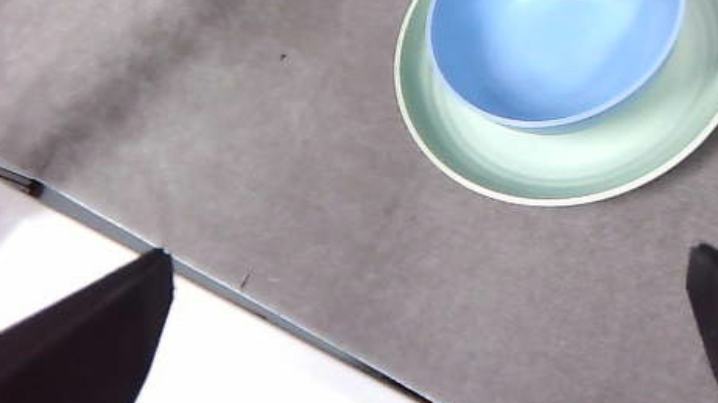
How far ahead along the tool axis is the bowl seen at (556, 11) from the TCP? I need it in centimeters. Approximately 32.1 cm.
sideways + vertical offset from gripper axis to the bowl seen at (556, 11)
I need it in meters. Right by 0.078 m, down by 0.034 m.
